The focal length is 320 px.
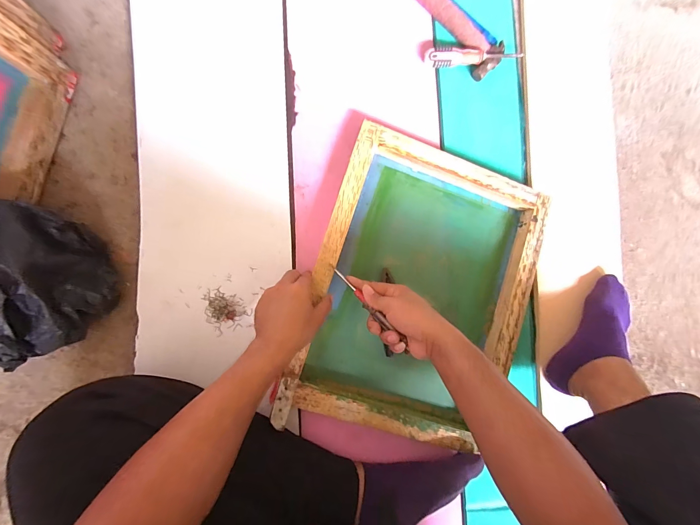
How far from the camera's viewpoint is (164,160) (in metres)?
0.502

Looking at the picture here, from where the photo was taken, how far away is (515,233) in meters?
0.587

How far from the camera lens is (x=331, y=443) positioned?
0.513m

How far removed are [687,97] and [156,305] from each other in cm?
111.4

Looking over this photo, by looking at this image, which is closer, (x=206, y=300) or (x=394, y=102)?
(x=206, y=300)

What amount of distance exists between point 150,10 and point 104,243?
37.4 cm

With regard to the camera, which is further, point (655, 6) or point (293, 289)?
point (655, 6)

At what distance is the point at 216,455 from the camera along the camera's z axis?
0.341 metres

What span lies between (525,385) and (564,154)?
522 millimetres

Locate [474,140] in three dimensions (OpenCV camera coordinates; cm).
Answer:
(23.6, -23.1, 59.9)

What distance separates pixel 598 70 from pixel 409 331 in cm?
70.6

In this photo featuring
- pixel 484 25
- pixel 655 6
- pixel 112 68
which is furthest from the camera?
pixel 655 6

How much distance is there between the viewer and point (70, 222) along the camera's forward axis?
0.435 meters

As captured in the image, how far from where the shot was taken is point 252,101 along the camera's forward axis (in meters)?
0.538

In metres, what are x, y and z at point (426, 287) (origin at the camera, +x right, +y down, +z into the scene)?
(0.140, 0.045, 0.575)

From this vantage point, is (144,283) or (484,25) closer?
(144,283)

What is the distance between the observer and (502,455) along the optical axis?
344mm

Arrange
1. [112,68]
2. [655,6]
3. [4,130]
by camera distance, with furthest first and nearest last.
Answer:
1. [655,6]
2. [112,68]
3. [4,130]

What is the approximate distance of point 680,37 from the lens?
681 millimetres

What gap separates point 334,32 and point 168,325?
565 millimetres

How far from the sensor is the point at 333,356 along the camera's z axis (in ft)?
1.749

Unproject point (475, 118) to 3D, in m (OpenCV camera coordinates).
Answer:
(0.238, -0.274, 0.601)

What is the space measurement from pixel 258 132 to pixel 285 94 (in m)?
0.080
